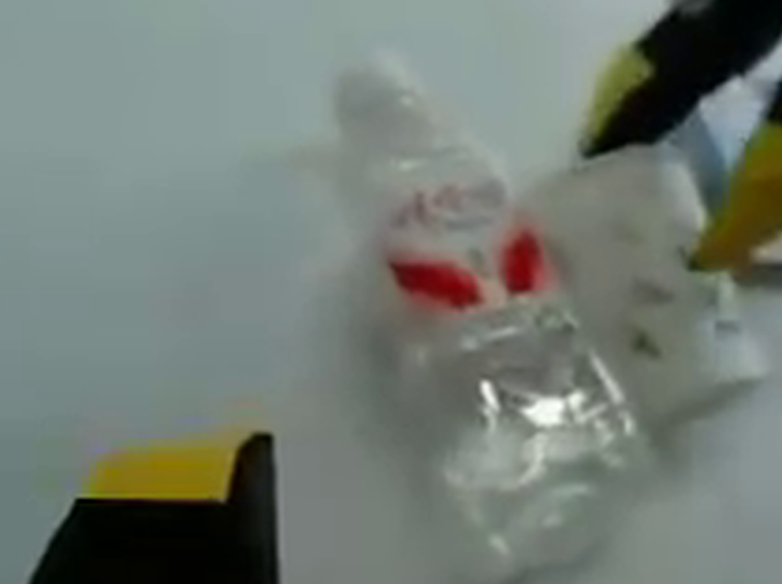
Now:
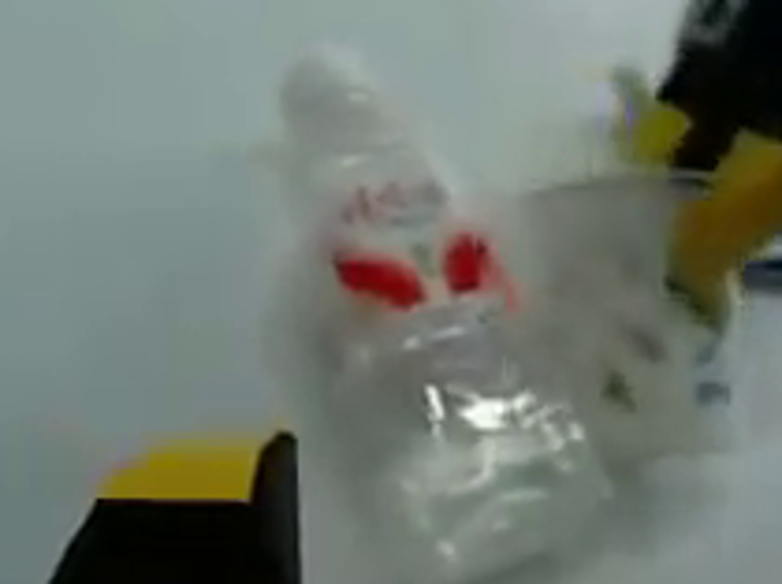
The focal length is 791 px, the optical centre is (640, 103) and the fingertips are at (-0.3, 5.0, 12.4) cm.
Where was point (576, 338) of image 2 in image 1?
[625, 336]
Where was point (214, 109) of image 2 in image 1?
[256, 113]
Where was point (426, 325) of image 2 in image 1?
[482, 326]
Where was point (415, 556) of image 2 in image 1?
[468, 550]
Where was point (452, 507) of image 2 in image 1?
[503, 502]
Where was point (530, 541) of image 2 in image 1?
[578, 536]
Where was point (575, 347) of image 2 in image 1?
[624, 346]
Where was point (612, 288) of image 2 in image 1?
[646, 285]
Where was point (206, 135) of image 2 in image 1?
[248, 139]
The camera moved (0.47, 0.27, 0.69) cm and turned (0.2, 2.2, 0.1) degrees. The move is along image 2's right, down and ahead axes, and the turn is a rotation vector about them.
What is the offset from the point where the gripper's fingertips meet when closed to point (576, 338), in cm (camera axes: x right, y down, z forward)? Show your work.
Same point in image 1: (625, 336)
Lens distortion: small
Corrected for the turn = (625, 336) rotated by (-0.2, -2.2, -0.1) degrees = (595, 339)
Parallax in x = 595 − 576 = 19 px
Pixels from centre = 595 − 640 = -45 px
Depth = (focal length × move right − pixels from centre × move ahead) ÷ parallax = (791 × 0.47 − (-45) × 0.69) ÷ 19 = (371.77 − (-31.05)) ÷ 19 = 402.82 ÷ 19 = 21.2 cm
Right of the camera ≈ -1.8 cm
Down from the camera ≈ 6.5 cm
Offset = (right, down, depth) − fingertips = (-1.8, 6.5, 21.2) − (-0.3, 5.0, 12.4) = (-1.5, 1.5, 8.8) cm
Between the fingers? no
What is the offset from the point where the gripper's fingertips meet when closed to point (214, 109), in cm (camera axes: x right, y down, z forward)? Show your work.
Same point in image 1: (256, 113)
Lens distortion: too large to triangulate
Estimated depth ≈ 27.3 cm
Right of the camera ≈ -16.5 cm
Down from the camera ≈ 0.2 cm
Offset = (right, down, depth) − fingertips = (-16.5, 0.2, 27.3) − (-0.3, 5.0, 12.4) = (-16.2, -4.8, 14.9) cm
Between the fingers? no
